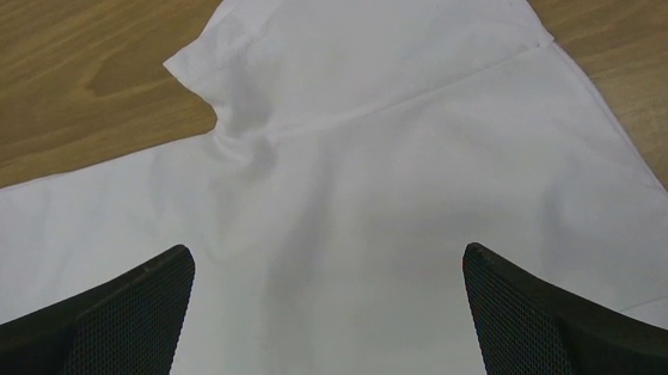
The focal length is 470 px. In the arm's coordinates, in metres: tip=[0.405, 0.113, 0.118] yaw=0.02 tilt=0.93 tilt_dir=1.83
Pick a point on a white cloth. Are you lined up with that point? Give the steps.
White cloth: at (405, 117)
Where the gripper would land, going straight down: (392, 235)
Offset right in the image ≈ 0.009 m
Offset up in the image ≈ 0.061 m
Image right, in the arm's axes = (cos(yaw), sin(yaw)) = (cos(0.02), sin(0.02)) = (1.000, 0.020)
Image up, in the arm's axes = (-sin(yaw), cos(yaw)) = (-0.020, 1.000)
Move = offset right × image right + offset up × image up = 0.009 × (1.000, 0.020) + 0.061 × (-0.020, 1.000) = (0.008, 0.061) m
Goal = tip + move = (0.405, 0.113) + (0.008, 0.061) = (0.413, 0.174) m
Distance to move = √(0.008² + 0.061²) = 0.062 m
Lined up (within 0.02 m)? 0.062 ≥ 0.02, so no
